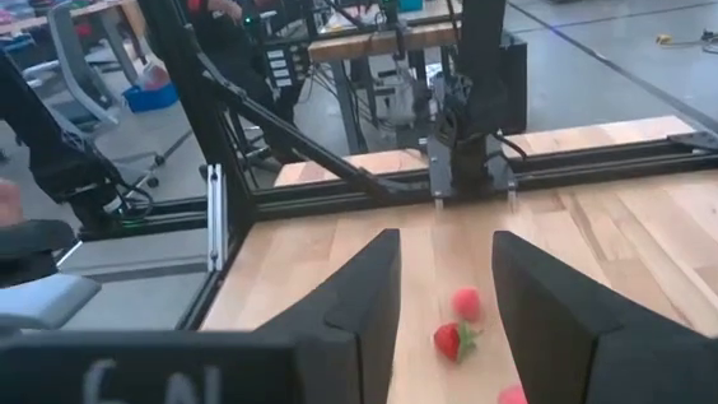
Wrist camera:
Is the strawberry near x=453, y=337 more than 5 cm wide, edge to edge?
Nope.
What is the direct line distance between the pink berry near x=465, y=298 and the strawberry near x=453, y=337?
~5.2 cm.
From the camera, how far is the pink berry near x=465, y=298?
~43.3 cm.
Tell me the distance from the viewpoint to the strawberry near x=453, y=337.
~39.1 cm.
